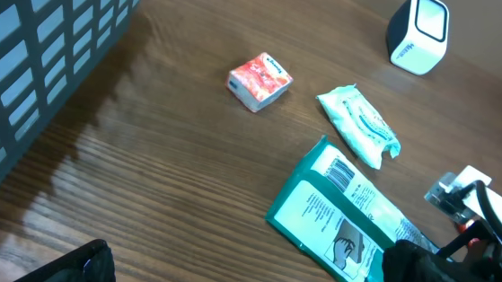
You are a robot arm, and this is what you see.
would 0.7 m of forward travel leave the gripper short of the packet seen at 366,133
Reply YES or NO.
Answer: NO
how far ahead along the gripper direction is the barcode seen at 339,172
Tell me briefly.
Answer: Around 0.21 m to go.
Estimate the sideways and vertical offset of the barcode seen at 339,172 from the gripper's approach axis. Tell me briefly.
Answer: Go 0.09 m to the right and 0.09 m down.
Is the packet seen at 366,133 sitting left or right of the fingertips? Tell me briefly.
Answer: Right, that's it.
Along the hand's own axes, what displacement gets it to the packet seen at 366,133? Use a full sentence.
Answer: Shift 0.15 m to the right, 0.08 m down and 0.29 m forward.
